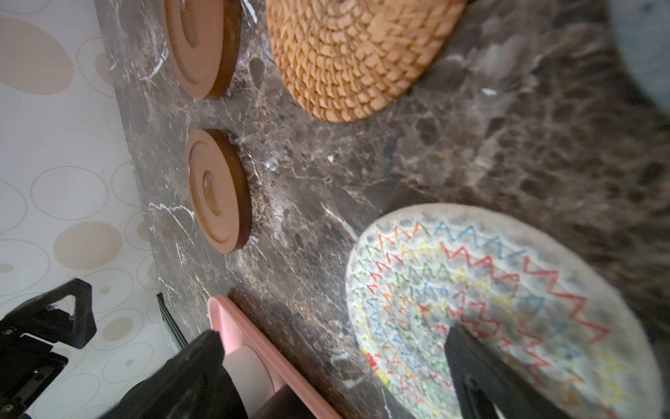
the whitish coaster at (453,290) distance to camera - 9 centimeters.
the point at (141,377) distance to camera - 67 centimeters.
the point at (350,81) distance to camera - 10 centimeters.
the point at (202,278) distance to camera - 33 centimeters.
